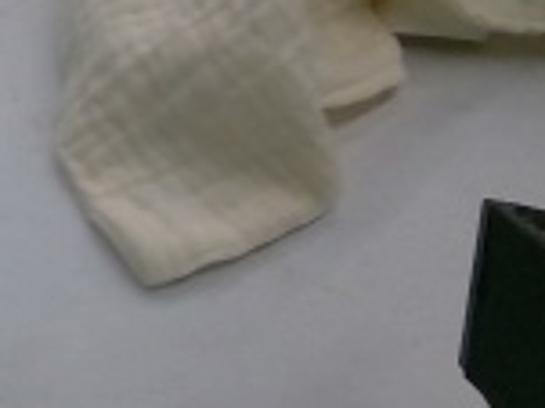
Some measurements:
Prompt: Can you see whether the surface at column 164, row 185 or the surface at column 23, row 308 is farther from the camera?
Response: The surface at column 164, row 185 is further.

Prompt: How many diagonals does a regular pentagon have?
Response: A regular pentagon has five diagonals.

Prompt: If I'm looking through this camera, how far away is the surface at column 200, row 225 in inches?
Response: About 8.2 inches from the camera.

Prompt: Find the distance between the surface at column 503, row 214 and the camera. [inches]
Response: About 4.1 inches.

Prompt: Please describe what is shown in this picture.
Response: A cream-coloured, textured cloth lies on a plain pale grey surface, with part of a dark object visible at the lower right.

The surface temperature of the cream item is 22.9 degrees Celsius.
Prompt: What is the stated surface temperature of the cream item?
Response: The stated surface temperature of the cream item is 22.9 degrees Celsius.

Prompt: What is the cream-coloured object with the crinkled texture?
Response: A piece of cloth

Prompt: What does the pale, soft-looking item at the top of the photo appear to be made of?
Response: Woven fabric

